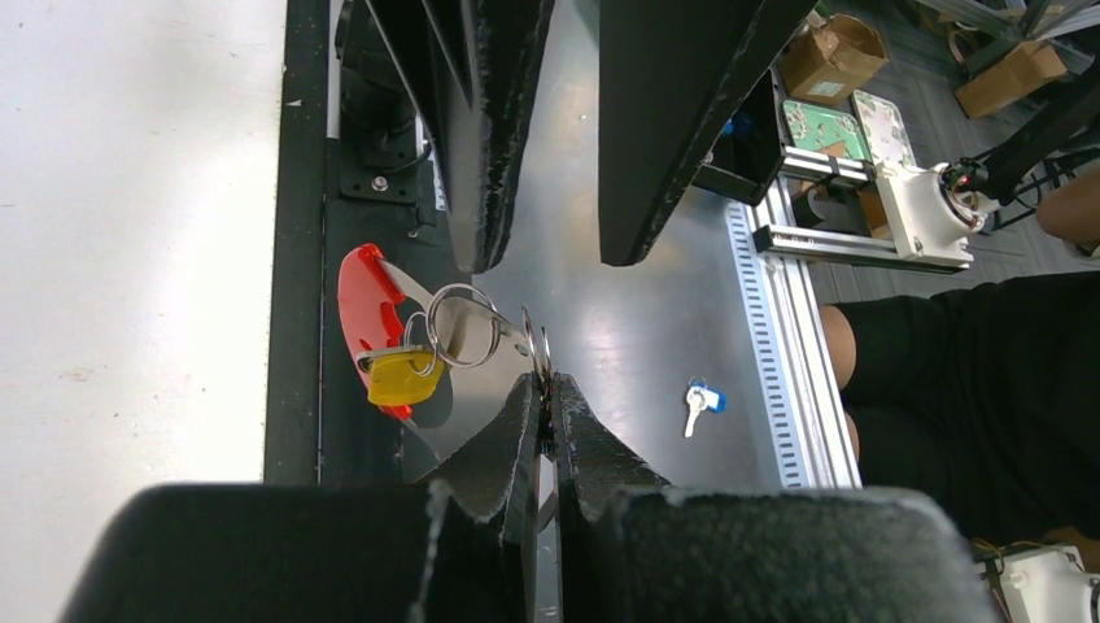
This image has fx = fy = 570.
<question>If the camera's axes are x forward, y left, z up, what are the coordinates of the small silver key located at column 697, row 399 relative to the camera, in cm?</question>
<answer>(59.0, -14.7, -8.6)</answer>
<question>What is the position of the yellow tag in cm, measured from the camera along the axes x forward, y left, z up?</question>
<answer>(17.9, 4.9, -2.3)</answer>
